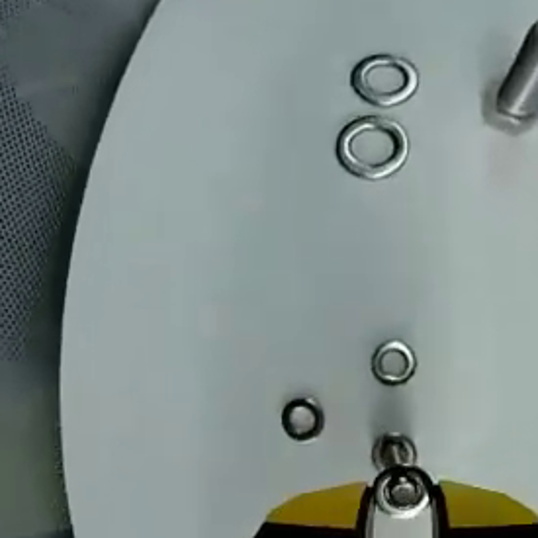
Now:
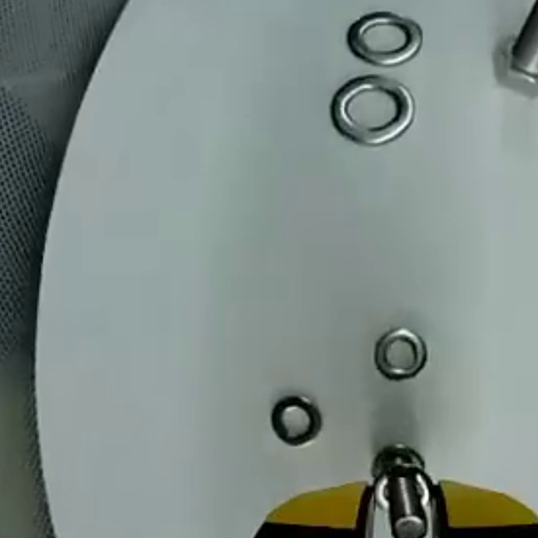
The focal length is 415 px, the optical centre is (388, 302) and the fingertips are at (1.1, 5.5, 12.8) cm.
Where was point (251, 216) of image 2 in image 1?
[263, 240]
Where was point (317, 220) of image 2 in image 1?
[323, 245]
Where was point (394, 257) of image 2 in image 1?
[389, 278]
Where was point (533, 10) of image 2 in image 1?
[516, 60]
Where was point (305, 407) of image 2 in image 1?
[310, 408]
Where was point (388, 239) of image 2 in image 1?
[384, 263]
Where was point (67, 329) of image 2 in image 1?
[91, 335]
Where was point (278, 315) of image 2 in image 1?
[287, 328]
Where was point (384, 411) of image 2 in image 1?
[379, 413]
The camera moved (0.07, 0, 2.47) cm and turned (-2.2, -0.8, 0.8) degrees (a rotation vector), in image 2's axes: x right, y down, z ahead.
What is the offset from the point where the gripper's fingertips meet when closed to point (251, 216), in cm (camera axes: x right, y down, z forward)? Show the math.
Match in image 1: (263, 240)
Lens distortion: too large to triangulate
Depth ≈ 16.2 cm
Right of the camera ≈ -5.7 cm
Down from the camera ≈ -3.6 cm
Offset = (right, down, depth) - fingertips = (-5.7, -3.6, 16.2) - (1.1, 5.5, 12.8) = (-6.8, -9.1, 3.4) cm
Would the fingertips close on that exact spot? no
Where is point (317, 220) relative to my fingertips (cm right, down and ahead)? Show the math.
Match in image 1: (323, 245)
Lens distortion: small
With the camera's turn undone = (323, 245) rotated by (2.2, 0.8, -0.8) degrees = (328, 230)
Parallax in x = 328 - 317 = 11 px
Pixels from centre = 328 - 388 = -60 px
Depth = (focal length · move right - pixels from centre · move ahead) / parallax = (415 · 0.07 - (-60) · 2.47) / 11 = (29.05 - (-148.2)) / 11 = 177.25 / 11 = 16.1 cm
Right of the camera = (x - centre x) · depth / focal length = (317 - 388) · 16.1 / 415 = -2.8 cm
Down from the camera = (y - centre y) · depth / focal length = (220 - 302) · 16.1 / 415 = -3.2 cm
Offset = (right, down, depth) - fingertips = (-2.8, -3.2, 16.1) - (1.1, 5.5, 12.8) = (-3.9, -8.7, 3.3) cm
Would the fingertips close on that exact spot? no
